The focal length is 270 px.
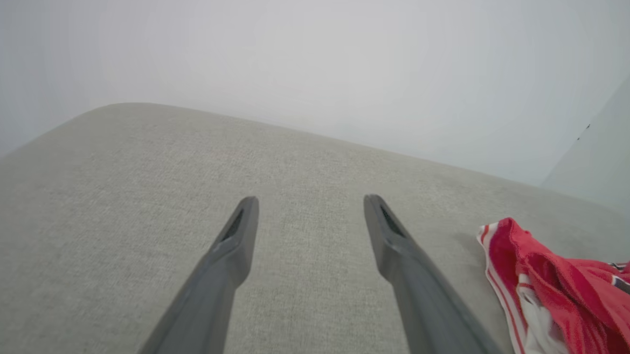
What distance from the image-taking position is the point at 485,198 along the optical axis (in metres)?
0.385

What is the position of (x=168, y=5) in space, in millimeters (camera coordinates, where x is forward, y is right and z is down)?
(485, -281, -330)

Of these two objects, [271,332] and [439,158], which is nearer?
[271,332]

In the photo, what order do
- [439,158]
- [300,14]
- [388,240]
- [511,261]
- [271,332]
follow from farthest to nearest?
[439,158] → [300,14] → [511,261] → [271,332] → [388,240]

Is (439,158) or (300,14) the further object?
(439,158)

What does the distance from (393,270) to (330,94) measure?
556mm

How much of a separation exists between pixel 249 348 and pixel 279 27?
1.738 ft

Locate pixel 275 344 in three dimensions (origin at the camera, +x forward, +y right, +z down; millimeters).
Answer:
(177, -26, 109)

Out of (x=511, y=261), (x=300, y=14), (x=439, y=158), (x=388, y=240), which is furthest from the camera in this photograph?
(x=439, y=158)

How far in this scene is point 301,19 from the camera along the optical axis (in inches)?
19.74

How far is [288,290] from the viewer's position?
8.11 inches

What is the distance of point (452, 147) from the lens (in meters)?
0.678

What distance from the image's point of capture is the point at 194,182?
0.923 ft

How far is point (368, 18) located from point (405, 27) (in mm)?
75

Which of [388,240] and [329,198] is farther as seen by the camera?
[329,198]

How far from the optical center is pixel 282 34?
51.9 centimetres

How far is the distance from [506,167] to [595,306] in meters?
0.631

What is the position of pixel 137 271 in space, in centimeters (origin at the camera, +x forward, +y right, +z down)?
(19.3, -12.8, 6.9)

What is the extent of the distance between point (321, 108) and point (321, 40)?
14.6cm

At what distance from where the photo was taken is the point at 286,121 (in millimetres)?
628

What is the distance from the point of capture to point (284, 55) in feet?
1.781

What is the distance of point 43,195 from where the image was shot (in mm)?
235

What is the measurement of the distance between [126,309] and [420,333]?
7.47 inches
